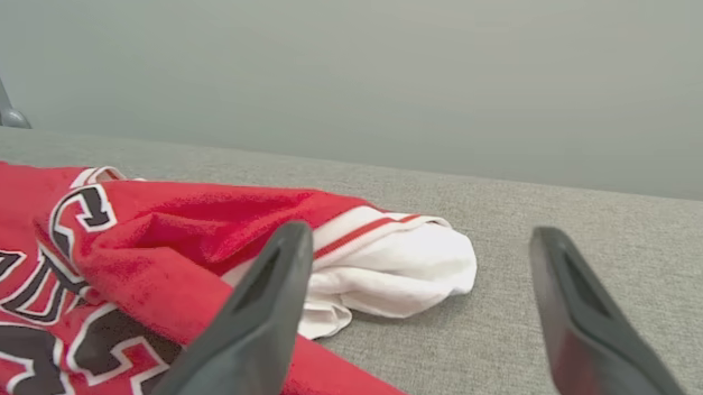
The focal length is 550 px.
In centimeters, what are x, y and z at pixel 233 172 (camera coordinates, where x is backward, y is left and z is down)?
(-39.5, 8.1, -1.8)

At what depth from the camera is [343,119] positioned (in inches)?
24.58

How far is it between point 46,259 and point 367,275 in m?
0.15

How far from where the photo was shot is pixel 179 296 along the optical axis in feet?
0.69

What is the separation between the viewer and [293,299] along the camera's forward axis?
0.315ft

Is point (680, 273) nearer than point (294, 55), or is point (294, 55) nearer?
point (680, 273)

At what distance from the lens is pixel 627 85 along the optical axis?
19.38 inches

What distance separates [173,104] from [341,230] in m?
0.51

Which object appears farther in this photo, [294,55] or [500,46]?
[294,55]

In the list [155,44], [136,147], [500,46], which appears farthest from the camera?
[155,44]

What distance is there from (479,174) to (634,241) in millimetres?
298

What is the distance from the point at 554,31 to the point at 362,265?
13.80 inches

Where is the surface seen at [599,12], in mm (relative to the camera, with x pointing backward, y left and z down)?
(-468, -220, -164)

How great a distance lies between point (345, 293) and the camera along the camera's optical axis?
25.9 centimetres

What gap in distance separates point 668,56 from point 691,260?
10.17 inches

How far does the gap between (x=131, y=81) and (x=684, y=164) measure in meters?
0.64

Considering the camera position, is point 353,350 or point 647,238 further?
point 647,238

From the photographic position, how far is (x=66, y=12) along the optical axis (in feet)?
2.24

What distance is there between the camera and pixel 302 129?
2.135ft

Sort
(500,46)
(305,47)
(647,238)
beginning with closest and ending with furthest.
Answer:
(647,238)
(500,46)
(305,47)

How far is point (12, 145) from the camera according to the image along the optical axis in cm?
45.3

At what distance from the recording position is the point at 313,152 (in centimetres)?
66.1

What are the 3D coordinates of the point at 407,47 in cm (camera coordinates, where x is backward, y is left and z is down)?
(-55.1, -5.7, -15.1)
